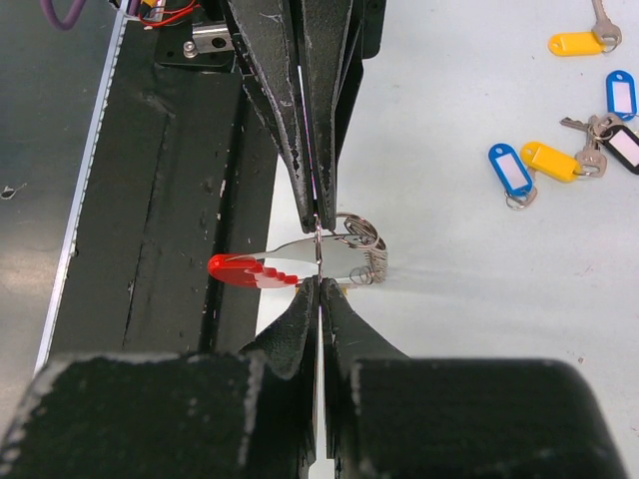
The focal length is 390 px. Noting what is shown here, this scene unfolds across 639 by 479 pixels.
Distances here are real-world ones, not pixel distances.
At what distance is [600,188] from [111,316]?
409 mm

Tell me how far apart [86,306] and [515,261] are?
0.345 m

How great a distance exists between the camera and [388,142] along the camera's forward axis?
0.332 meters

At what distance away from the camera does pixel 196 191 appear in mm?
328

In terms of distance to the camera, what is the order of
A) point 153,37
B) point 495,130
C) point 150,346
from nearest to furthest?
point 150,346 → point 495,130 → point 153,37

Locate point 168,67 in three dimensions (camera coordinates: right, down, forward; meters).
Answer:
(-0.141, -0.158, 0.351)

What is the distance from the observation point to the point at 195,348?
30.3 centimetres

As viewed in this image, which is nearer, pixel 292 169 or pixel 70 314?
pixel 292 169

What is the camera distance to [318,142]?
4.98 inches

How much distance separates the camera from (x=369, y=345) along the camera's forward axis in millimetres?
83

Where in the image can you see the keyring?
[319, 243]

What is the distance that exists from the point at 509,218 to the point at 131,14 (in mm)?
388

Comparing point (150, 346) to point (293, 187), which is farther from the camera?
point (150, 346)

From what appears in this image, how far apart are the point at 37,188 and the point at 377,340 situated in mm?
364

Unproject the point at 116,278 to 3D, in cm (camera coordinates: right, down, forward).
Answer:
(-16.8, 3.0, 31.5)

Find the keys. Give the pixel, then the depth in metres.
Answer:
(547, 160), 0.317 metres

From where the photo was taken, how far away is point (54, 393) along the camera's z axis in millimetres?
33

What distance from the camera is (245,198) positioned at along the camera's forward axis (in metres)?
0.335

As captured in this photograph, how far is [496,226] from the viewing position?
31.4 centimetres
